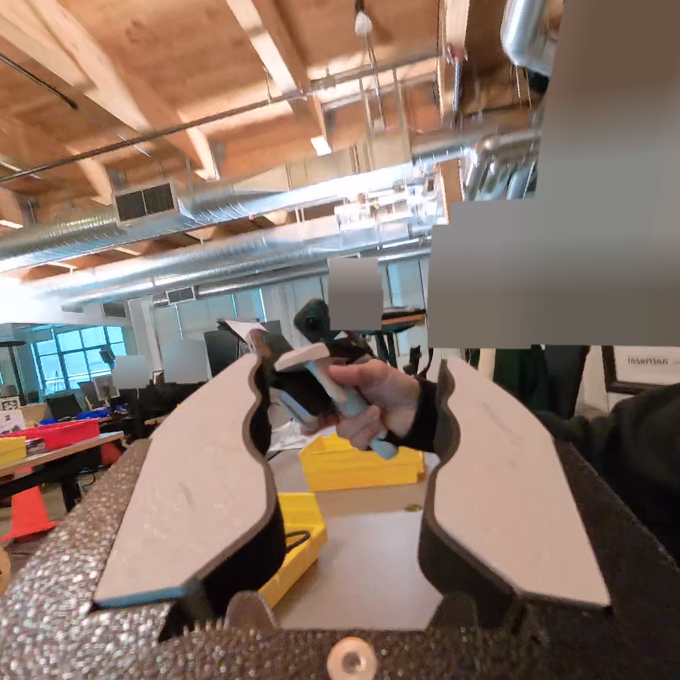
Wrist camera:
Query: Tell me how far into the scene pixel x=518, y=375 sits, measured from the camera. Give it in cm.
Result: About 119.8 centimetres from the camera.
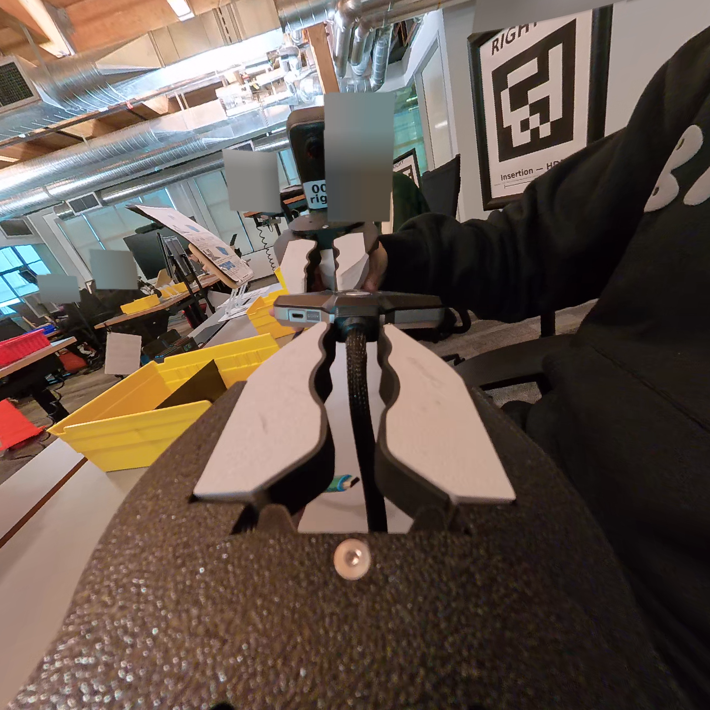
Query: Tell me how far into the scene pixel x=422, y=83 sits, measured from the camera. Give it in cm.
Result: About 399.6 centimetres from the camera.
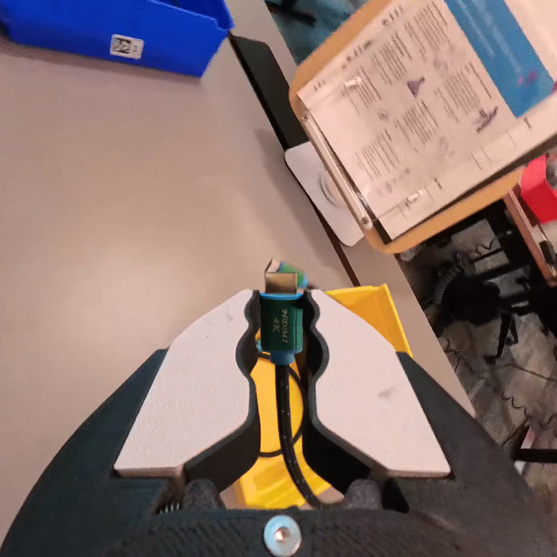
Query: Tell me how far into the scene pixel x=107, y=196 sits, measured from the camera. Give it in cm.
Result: About 42.1 centimetres from the camera.
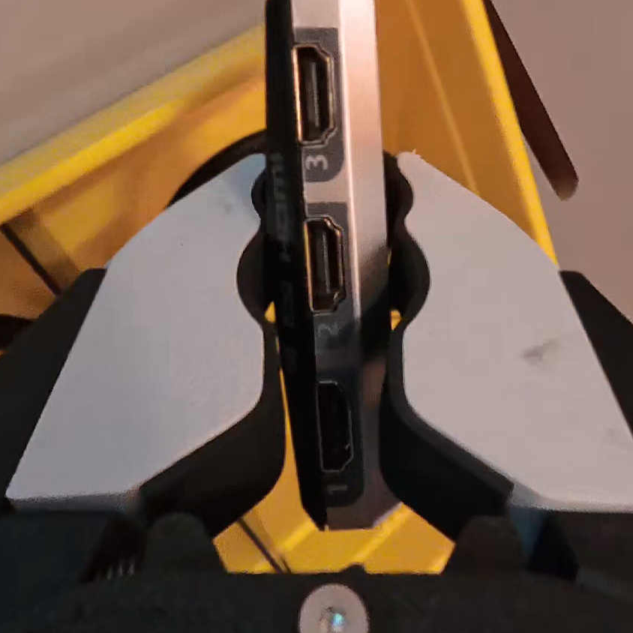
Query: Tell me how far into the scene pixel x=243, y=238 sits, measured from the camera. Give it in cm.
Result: About 10.0 centimetres from the camera.
